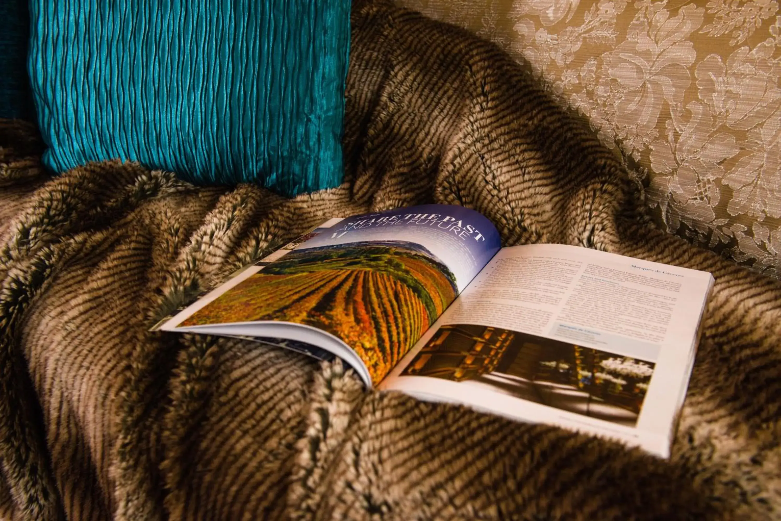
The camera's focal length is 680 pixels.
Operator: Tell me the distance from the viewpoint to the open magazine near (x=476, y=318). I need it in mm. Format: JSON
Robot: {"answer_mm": 504}
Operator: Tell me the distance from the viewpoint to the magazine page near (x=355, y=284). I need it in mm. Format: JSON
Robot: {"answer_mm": 492}
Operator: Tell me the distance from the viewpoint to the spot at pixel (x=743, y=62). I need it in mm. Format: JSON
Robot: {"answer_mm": 563}
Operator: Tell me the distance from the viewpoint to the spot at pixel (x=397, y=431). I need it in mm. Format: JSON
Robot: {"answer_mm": 409}
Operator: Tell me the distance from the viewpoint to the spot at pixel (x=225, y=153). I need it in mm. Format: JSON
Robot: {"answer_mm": 666}
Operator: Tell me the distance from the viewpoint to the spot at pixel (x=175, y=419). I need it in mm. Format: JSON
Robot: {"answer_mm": 459}
